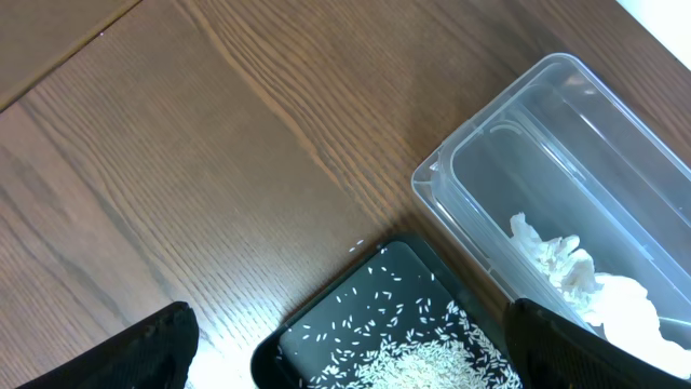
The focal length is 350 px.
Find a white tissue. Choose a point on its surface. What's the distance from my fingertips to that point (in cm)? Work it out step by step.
Where the fingertips would meet: at (344, 319), depth ≈ 9.5 cm
White tissue: at (606, 296), depth ≈ 29.7 cm
Forward = object depth - fingertip depth = 29.7 - 9.5 = 20.2 cm
Right of the fingertips ≈ 22.2 cm
Down from the fingertips ≈ 5.3 cm
Distance = √(forward² + right² + down²) = √(20.2² + 22.2² + 5.3²) = 30.5 cm
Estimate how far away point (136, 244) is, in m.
0.350
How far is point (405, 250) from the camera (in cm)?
34.2
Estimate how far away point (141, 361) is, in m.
0.071
